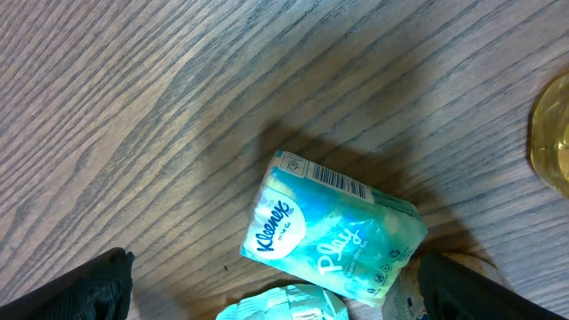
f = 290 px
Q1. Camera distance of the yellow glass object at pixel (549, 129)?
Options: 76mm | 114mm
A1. 114mm

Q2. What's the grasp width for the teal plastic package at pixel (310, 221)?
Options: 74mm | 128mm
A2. 74mm

